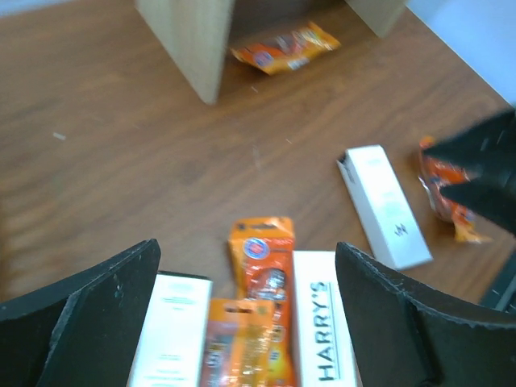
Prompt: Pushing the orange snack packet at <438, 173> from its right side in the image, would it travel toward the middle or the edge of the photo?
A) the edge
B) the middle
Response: B

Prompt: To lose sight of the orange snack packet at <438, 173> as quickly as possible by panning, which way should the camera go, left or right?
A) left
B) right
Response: A

